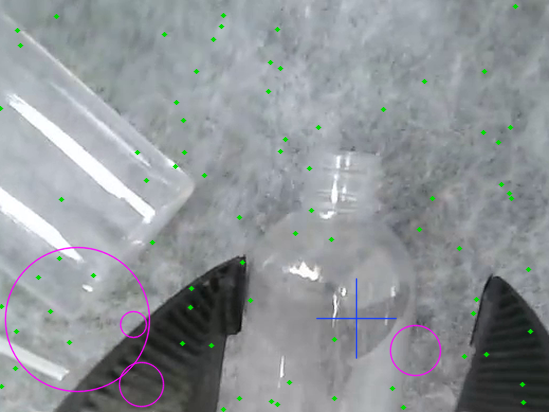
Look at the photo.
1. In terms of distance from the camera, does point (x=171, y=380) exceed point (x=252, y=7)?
No
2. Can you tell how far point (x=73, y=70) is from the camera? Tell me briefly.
Somewhere near 137 mm.
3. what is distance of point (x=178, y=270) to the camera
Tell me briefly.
About 150 mm.
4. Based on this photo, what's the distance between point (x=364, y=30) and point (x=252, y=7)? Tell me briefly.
Somewhere around 34 mm.
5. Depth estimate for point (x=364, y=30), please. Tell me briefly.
141 mm.
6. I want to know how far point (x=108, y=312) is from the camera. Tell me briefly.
Looks like 150 mm.
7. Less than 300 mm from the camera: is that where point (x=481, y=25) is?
Yes
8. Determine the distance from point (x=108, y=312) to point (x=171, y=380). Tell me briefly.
roughly 66 mm
